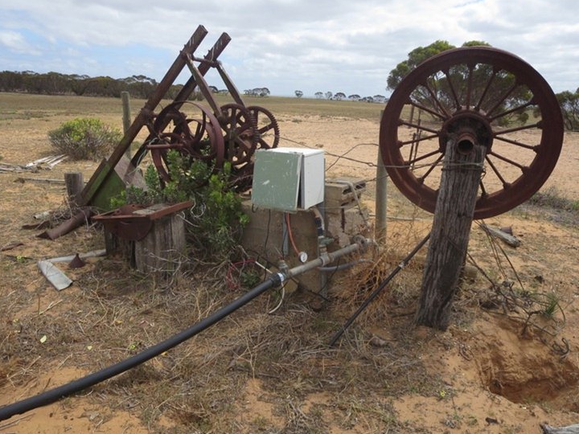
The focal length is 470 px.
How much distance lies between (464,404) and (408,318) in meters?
0.96

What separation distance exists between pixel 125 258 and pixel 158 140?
131cm

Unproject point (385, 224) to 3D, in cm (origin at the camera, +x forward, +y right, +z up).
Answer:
(495, 102, -8)

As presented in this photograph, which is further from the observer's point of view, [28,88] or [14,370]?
[28,88]

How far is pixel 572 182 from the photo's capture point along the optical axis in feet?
35.5

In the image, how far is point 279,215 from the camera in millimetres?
4216

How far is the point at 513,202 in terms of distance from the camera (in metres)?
3.69

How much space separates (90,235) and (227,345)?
3133 millimetres

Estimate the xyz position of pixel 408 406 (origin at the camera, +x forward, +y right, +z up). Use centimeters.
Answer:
(291, 74, -117)

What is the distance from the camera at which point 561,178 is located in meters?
11.2

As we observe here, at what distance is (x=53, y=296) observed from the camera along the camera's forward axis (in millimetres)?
4263

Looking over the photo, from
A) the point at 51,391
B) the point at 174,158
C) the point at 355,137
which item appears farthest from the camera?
the point at 355,137

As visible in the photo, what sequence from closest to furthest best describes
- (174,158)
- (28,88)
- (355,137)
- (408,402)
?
1. (408,402)
2. (174,158)
3. (355,137)
4. (28,88)

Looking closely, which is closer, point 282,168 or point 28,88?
point 282,168

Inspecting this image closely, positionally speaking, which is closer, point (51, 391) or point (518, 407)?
point (51, 391)

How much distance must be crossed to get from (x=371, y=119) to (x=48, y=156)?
27685mm

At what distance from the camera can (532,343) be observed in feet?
12.4

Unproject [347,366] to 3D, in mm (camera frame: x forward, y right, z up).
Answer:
(3239, 402, -1031)

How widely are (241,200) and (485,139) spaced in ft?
7.31

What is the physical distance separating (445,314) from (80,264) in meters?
3.60

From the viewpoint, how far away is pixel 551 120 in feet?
11.2

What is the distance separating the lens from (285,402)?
115 inches

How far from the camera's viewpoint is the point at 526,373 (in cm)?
359
